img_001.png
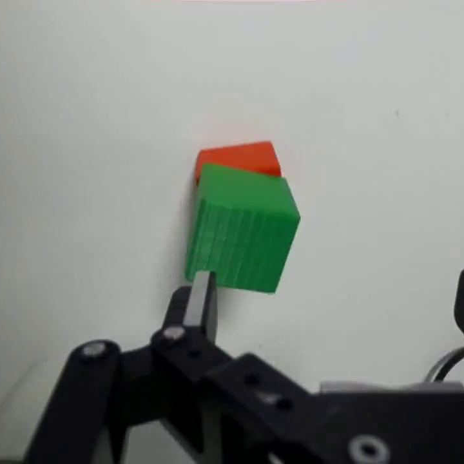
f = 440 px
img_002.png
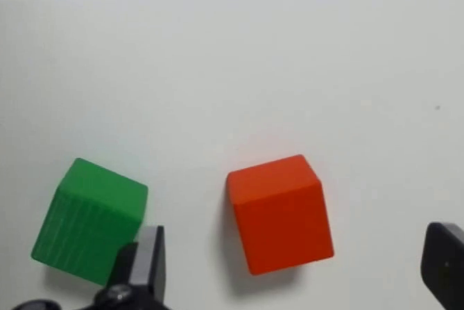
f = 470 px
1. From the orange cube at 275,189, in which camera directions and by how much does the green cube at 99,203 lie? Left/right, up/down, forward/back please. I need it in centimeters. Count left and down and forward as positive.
10, 1, 0
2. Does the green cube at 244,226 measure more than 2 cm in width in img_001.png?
yep
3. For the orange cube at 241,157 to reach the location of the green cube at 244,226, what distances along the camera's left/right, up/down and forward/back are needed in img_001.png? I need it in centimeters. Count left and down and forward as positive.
0, 4, -6
